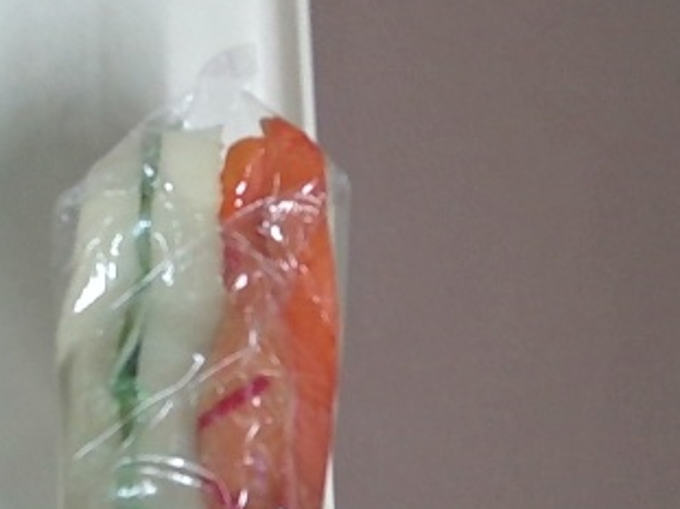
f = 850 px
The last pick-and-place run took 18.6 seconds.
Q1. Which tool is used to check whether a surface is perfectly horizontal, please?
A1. A spirit level

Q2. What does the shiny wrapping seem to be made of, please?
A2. Clear plastic film

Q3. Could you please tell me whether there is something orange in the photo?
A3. Yes, there is.

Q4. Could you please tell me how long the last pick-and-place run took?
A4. The last pick-and-place run took 18.6 seconds.

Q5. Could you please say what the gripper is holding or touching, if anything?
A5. No gripper is visible

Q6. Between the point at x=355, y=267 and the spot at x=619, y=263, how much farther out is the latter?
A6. about 4.4 centimetres

